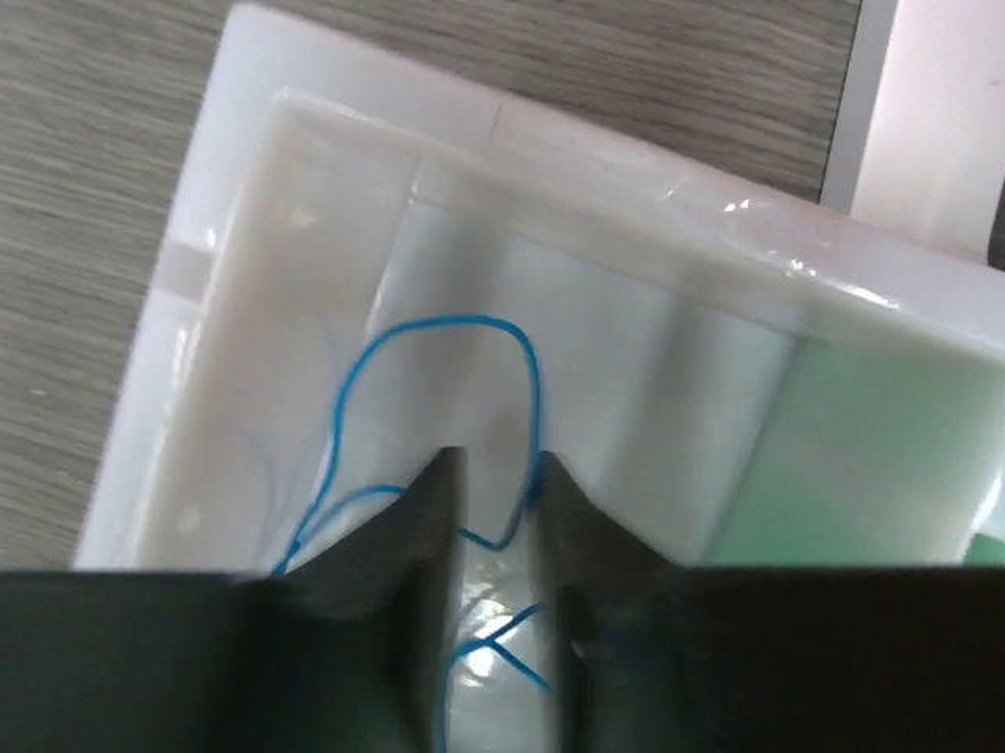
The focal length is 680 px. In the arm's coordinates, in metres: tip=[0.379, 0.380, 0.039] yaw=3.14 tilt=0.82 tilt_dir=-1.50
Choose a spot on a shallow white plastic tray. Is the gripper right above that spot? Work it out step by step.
Shallow white plastic tray: pixel (823, 394)
Going straight down, the gripper lands at: (499, 453)
Error right in the image ≈ 0.067 m
Error up in the image ≈ 0.016 m
Image right, in the arm's axes = (cos(yaw), sin(yaw)) = (cos(3.14), sin(3.14)) = (-1.000, 0.002)
Image up, in the arm's axes = (-sin(yaw), cos(yaw)) = (-0.002, -1.000)
Move = error right × image right + error up × image up = 0.067 × (-1.000, 0.002) + 0.016 × (-0.002, -1.000) = (-0.067, -0.016) m
Goal = tip + move = (0.379, 0.380) + (-0.067, -0.016) = (0.312, 0.364) m
Distance to move = √((-0.067)² + (-0.016)²) = 0.069 m
Lined up (within 0.02 m)? 0.069 ≥ 0.02, so no
